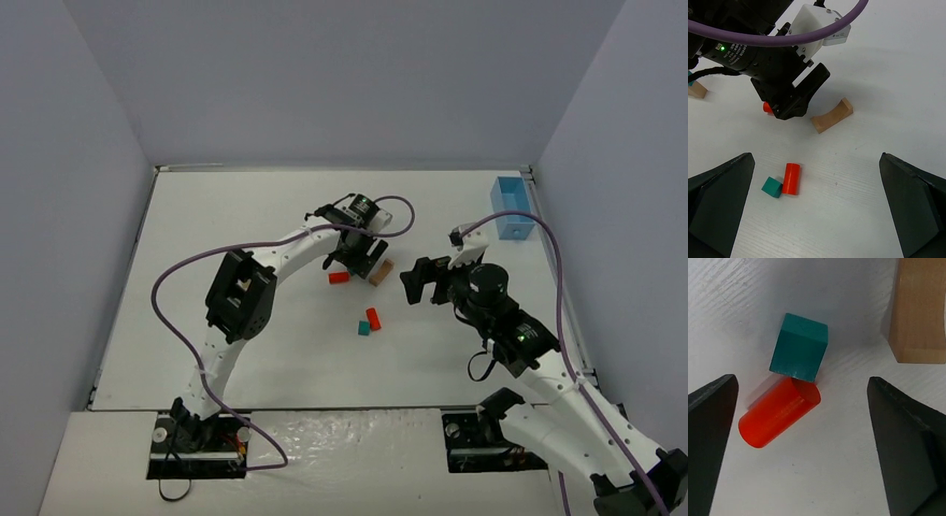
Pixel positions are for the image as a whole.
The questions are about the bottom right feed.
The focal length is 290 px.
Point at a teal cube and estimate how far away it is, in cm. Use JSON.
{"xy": [799, 345], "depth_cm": 14.4}
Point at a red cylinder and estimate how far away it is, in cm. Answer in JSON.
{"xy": [780, 413], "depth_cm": 16.4}
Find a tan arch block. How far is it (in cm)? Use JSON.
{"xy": [934, 281], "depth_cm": 14.5}
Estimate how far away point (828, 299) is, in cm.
15.8
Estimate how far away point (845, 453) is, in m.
0.207
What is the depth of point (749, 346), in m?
0.172
